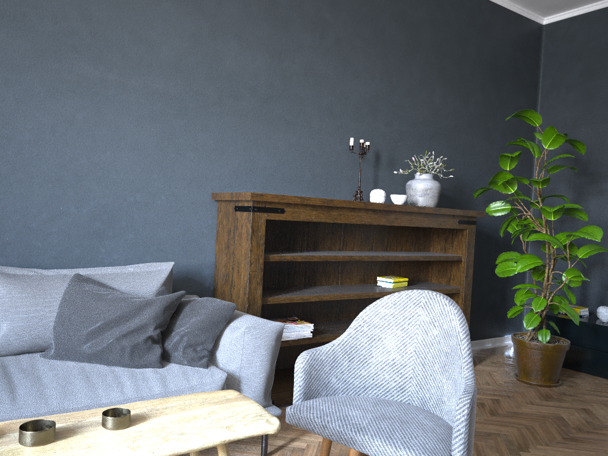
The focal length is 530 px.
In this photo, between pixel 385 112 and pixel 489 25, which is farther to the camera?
pixel 489 25

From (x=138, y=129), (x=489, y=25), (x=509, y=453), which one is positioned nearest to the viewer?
(x=509, y=453)

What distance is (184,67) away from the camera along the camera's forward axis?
2.90 meters

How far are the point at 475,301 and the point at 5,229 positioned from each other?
3.57m

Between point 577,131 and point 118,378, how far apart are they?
4.26 meters

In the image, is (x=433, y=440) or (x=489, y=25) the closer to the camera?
(x=433, y=440)

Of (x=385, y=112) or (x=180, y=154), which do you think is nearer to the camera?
(x=180, y=154)

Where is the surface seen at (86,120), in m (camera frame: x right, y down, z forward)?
(-1.08, -0.58, 2.63)

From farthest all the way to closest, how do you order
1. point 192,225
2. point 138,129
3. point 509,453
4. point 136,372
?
point 192,225 → point 138,129 → point 509,453 → point 136,372

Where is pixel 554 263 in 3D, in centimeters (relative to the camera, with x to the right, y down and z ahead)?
(175, 19, 368)

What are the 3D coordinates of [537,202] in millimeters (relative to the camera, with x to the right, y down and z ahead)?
(1730, -254, 3899)

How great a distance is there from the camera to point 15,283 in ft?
7.12

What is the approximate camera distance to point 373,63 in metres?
3.69

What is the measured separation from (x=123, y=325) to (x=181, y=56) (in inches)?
61.0

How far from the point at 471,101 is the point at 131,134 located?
283cm

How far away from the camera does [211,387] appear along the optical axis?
81.7 inches

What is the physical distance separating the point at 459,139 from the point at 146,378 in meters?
3.20

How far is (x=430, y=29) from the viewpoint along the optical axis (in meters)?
4.00

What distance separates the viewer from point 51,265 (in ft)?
8.44

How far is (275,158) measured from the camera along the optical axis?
3.27 metres

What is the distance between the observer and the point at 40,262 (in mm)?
2544

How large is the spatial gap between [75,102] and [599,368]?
12.7ft

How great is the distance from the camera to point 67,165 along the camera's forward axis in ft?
8.49
